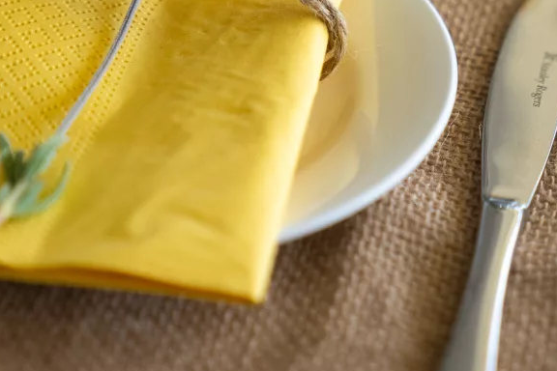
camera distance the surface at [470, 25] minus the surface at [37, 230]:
118 mm
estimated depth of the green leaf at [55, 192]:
383 mm
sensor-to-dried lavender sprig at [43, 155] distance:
387 mm
